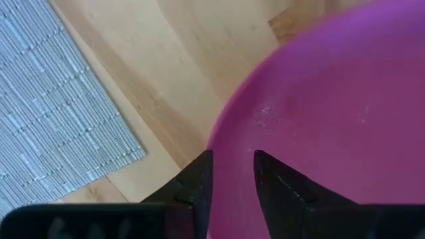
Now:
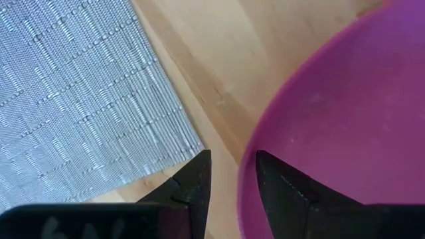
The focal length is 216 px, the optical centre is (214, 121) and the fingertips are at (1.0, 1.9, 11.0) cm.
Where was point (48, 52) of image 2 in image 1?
out of view
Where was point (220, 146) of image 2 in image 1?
[161, 149]
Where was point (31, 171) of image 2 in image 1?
out of view
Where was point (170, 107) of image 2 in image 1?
[108, 114]
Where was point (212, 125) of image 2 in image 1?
[150, 129]
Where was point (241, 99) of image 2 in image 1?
[174, 104]
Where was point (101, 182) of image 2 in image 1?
[44, 193]
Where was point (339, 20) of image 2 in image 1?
[253, 28]
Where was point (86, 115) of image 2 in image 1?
[21, 126]
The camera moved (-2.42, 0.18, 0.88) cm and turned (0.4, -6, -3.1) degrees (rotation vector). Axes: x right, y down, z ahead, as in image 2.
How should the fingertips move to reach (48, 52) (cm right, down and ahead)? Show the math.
Match in image 1: out of view, so can't triangulate
Estimated depth ≈ 12.6 cm
Right of the camera = (x - centre x) × depth / focal length = (48 - 214) × 12.6 / 216 = -9.7 cm
Down from the camera = (y - centre y) × depth / focal length = (52 - 121) × 12.6 / 216 = -4.0 cm
Offset = (right, down, depth) - fingertips = (-9.7, -4.0, 12.6) - (1.0, 1.9, 11.0) = (-10.7, -5.9, 1.6) cm
If I closed now, would that point be between the fingertips? no
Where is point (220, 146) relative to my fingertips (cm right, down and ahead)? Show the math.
Match in image 1: (161, 149)
Lens distortion: small
Without the rotation = (161, 149) rotated by (-0.4, 6, 3.1) degrees = (183, 148)
Shift in x = 183 - 220 = -37 px
Pixels from centre = 183 - 214 = -31 px
Depth = (focal length × move right - pixels from centre × move ahead) / shift = (216 × (-2.42) - (-31) × 0.88) / (-37) = (-522.72 - (-27.28)) / (-37) = -495.44 / (-37) = 13.4 cm
Right of the camera = (x - centre x) × depth / focal length = (220 - 214) × 13.4 / 216 = 0.4 cm
Down from the camera = (y - centre y) × depth / focal length = (146 - 121) × 13.4 / 216 = 1.6 cm
Offset = (right, down, depth) - fingertips = (0.4, 1.6, 13.4) - (1.0, 1.9, 11.0) = (-0.6, -0.3, 2.4) cm
If I closed now, would that point be between the fingertips? no
